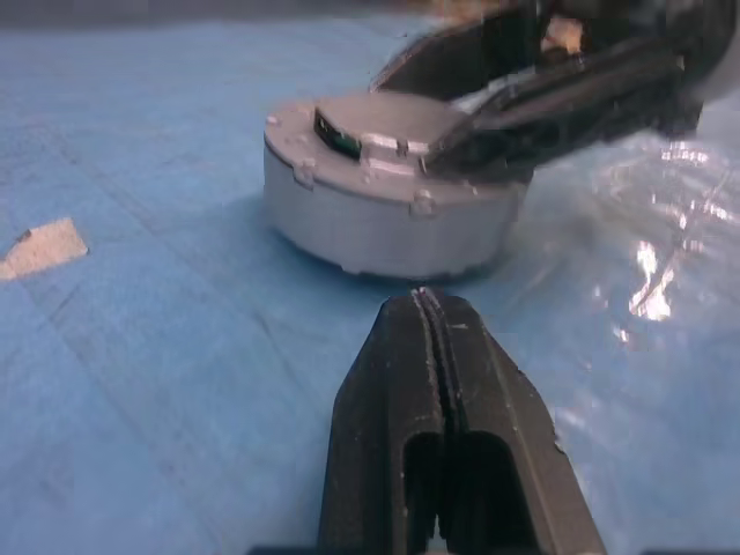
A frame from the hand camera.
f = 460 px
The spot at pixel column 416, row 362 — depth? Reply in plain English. The camera depth at the spot at pixel column 416, row 362 is 0.069 m.
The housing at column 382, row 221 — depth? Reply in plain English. The camera depth at the housing at column 382, row 221 is 0.126 m.
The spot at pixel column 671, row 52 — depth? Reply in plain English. The camera depth at the spot at pixel column 671, row 52 is 0.124 m.
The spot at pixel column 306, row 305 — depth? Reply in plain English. The camera depth at the spot at pixel column 306, row 305 is 0.134 m.
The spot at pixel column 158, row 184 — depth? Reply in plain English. The camera depth at the spot at pixel column 158, row 184 is 0.181 m.
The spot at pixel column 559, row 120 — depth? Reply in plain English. The camera depth at the spot at pixel column 559, row 120 is 0.121 m.
